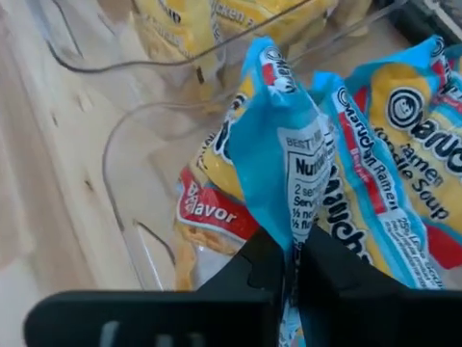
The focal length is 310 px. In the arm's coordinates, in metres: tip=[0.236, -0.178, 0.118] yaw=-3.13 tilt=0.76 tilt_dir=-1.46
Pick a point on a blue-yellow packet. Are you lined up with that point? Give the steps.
Blue-yellow packet: pixel (275, 145)
Where the gripper would land if lowered vertically: (284, 228)
Offset right in the image ≈ -0.002 m
Offset up in the image ≈ 0.015 m
Image right, in the arm's axes = (cos(yaw), sin(yaw)) = (cos(-3.13), sin(-3.13)) = (-1.000, -0.012)
Image up, in the arm's axes = (-sin(yaw), cos(yaw)) = (0.012, -1.000)
Move = offset right × image right + offset up × image up = -0.002 × (-1.000, -0.012) + 0.015 × (0.012, -1.000) = (0.002, -0.015) m
Goal = tip + move = (0.236, -0.178) + (0.002, -0.015) = (0.238, -0.193) m
Distance to move = √(0.002² + (-0.015)²) = 0.015 m
Lined up (within 0.02 m)? 0.015 < 0.02, so yes
